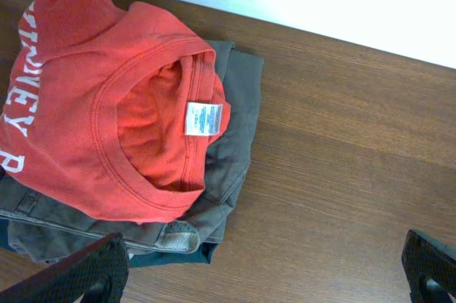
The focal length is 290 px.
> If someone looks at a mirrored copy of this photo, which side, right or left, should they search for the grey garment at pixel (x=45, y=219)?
right
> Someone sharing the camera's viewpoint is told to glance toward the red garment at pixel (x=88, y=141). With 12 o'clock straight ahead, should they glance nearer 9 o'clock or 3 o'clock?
9 o'clock
